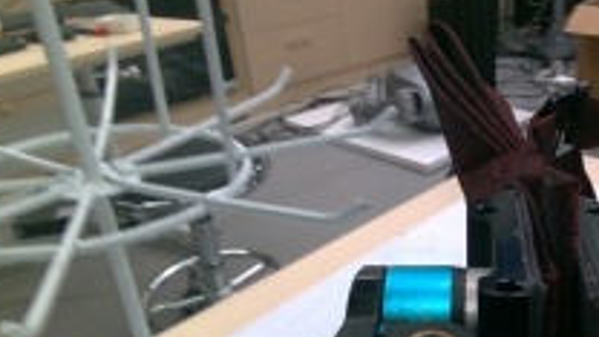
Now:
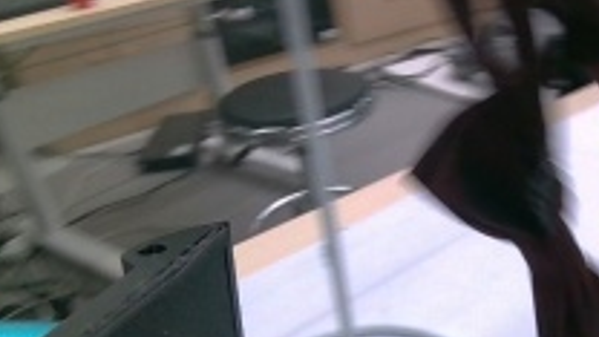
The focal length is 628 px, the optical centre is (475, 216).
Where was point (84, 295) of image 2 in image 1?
out of view
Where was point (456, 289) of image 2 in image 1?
out of view
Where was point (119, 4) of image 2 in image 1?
out of view
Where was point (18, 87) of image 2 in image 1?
out of view
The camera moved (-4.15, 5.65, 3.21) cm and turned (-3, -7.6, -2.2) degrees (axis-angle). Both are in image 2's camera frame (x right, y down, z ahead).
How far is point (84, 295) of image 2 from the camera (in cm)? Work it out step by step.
In image 1: out of view, so can't triangulate
Depth by eye ~ 144.7 cm
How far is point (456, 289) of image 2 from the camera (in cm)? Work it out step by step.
In image 1: out of view, so can't triangulate
Depth by eye ~ 36.8 cm
